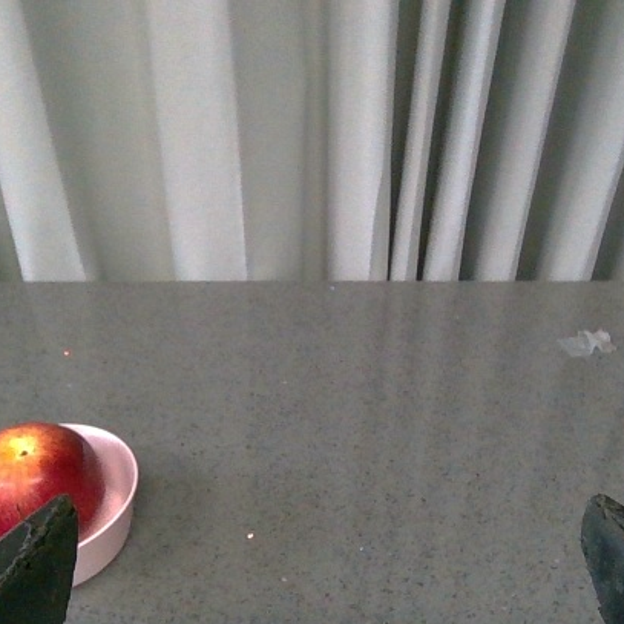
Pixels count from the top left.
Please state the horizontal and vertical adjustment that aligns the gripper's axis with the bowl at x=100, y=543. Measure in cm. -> left by 11.6, then down by 20.0
